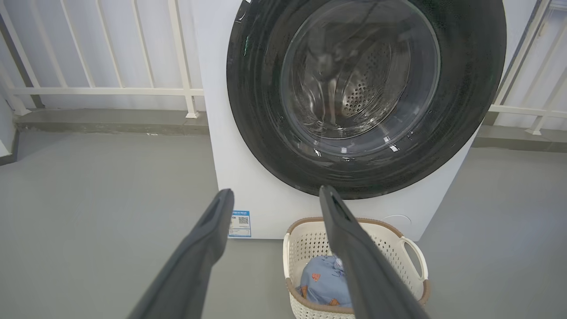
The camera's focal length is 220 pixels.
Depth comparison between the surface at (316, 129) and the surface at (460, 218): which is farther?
The surface at (460, 218)

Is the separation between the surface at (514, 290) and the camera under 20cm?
No

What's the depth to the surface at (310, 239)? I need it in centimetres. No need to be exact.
About 58cm

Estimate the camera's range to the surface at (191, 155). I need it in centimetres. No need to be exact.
About 106cm

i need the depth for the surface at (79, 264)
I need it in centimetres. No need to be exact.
About 55cm

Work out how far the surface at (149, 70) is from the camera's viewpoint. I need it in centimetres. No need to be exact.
About 117cm

